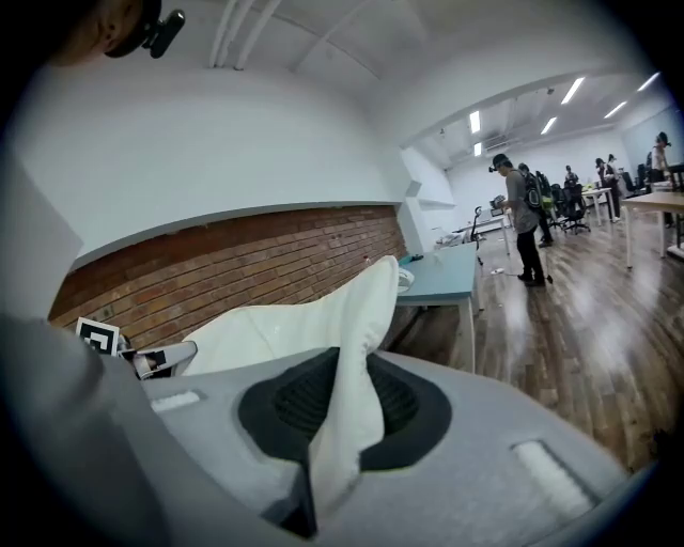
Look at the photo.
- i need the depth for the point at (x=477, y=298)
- 61.0 inches or so.
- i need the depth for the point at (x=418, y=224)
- 73.8 inches or so.
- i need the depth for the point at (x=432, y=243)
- 81.1 inches or so.
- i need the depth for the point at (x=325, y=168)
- 41.6 inches or so.
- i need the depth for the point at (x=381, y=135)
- 65.8 inches or so.
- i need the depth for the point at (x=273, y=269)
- 33.8 inches or so.
